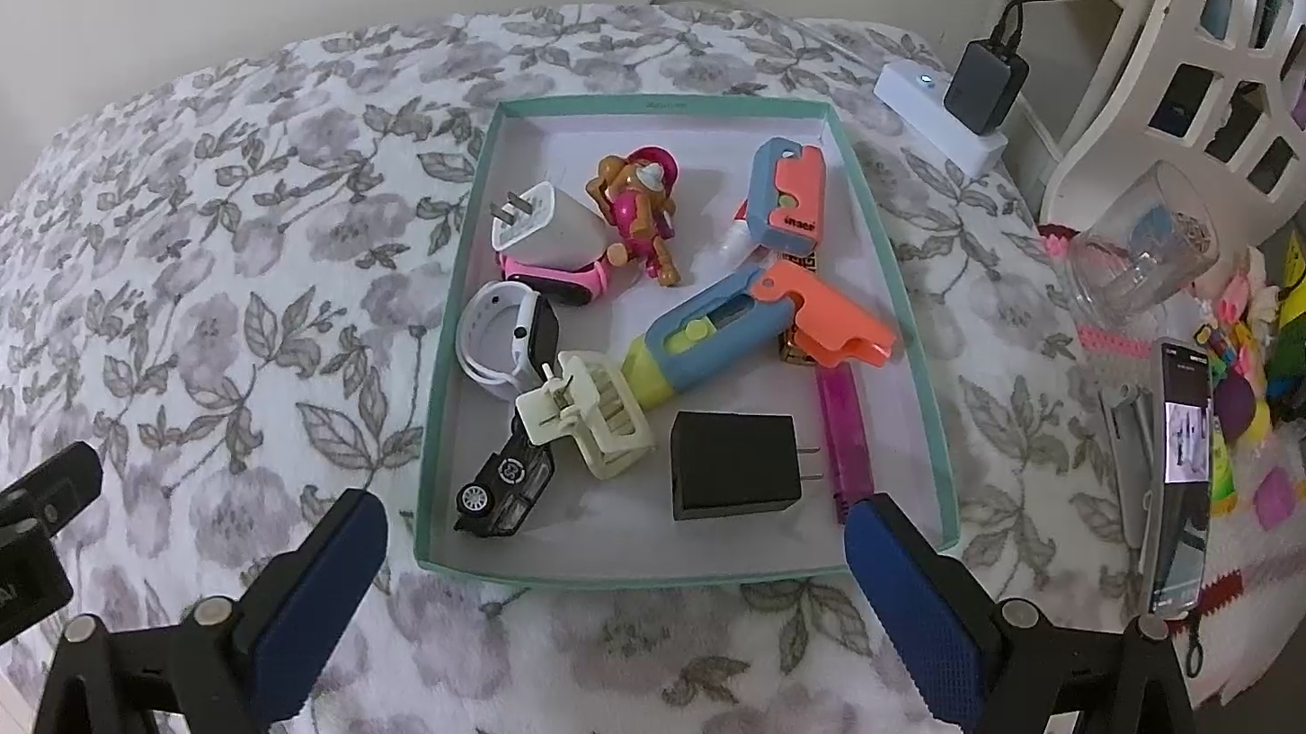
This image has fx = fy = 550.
With the gripper camera fixed, should the teal-rimmed tray at (x=931, y=418) be shifted right or left to centre it horizontally? Answer: left
In the image, should the teal-rimmed tray at (x=931, y=418) move up or down to reach the white plug? Answer: up
From the camera's view, does the black toy car sit to the right or to the left of the black charger? Answer: left
